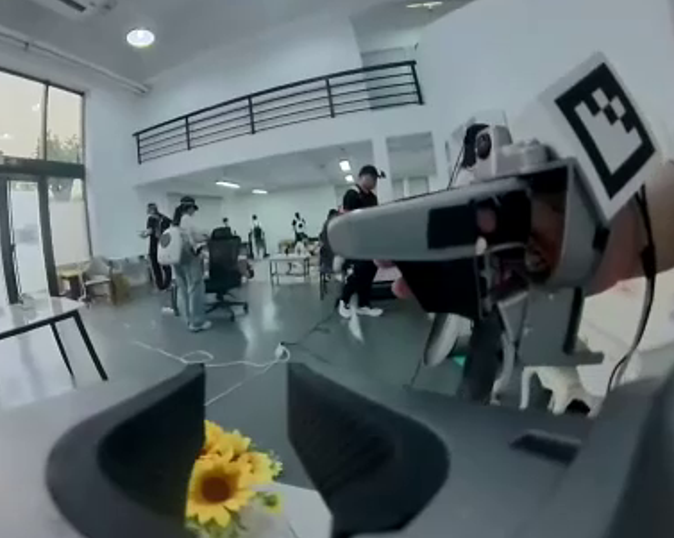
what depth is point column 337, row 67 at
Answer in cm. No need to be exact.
roughly 383 cm

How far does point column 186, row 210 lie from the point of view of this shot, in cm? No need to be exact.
roughly 248 cm

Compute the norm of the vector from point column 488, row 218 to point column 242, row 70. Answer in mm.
roughly 5354 mm

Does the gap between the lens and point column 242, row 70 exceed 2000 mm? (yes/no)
yes

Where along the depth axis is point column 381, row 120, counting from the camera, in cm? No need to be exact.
roughly 398 cm

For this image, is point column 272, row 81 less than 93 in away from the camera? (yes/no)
no

